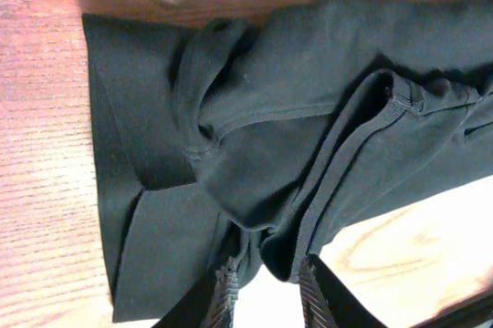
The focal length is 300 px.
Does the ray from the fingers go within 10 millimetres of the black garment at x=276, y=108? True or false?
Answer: false
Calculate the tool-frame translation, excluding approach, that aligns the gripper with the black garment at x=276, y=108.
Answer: 5 millimetres to the right / 21 millimetres up
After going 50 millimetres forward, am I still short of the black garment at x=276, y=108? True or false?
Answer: true
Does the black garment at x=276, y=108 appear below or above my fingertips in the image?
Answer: above
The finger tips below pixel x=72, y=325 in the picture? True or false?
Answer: false
